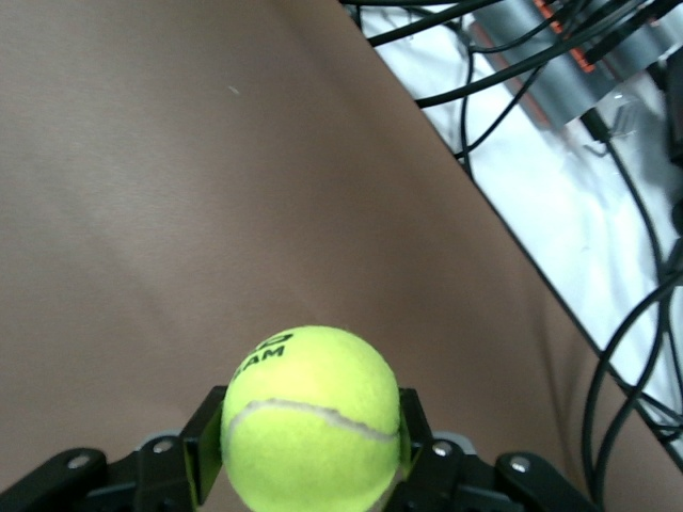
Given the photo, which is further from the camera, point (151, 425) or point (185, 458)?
point (151, 425)

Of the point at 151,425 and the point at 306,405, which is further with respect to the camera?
the point at 151,425

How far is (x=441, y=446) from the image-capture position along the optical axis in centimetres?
11.2

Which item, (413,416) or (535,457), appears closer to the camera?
(535,457)

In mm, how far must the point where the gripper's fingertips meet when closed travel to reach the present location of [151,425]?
62

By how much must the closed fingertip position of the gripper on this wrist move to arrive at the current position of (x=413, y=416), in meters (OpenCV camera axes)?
(0.033, -0.009, -0.033)

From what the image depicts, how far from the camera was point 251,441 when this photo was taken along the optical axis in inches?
4.67

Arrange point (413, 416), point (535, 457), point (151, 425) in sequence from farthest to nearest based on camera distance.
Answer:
point (151, 425) > point (413, 416) > point (535, 457)

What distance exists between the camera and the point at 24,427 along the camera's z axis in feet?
0.46

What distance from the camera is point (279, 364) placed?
0.13 m

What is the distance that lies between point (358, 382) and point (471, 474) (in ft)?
0.13

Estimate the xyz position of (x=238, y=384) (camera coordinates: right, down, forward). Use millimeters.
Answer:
(-33, 40, 129)

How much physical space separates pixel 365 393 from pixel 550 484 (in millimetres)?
53

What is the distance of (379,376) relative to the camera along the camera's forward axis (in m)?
0.13

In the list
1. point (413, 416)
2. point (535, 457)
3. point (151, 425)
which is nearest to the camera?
point (535, 457)

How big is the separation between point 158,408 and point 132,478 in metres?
0.05

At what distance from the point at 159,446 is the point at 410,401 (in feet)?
0.26

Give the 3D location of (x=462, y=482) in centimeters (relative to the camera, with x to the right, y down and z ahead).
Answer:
(3.0, 5.7, 10.3)

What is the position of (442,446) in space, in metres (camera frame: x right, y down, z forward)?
(0.027, 0.051, 0.112)

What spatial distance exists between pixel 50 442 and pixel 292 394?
0.09 metres

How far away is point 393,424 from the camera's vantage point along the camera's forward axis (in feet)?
0.42

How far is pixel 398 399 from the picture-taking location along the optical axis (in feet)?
0.45

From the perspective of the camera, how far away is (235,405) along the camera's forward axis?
125 millimetres

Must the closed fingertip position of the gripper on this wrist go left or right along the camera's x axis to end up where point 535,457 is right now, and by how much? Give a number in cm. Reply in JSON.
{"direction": "right", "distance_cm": 6.0}

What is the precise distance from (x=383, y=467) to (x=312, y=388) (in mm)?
33

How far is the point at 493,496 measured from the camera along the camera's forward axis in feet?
0.33
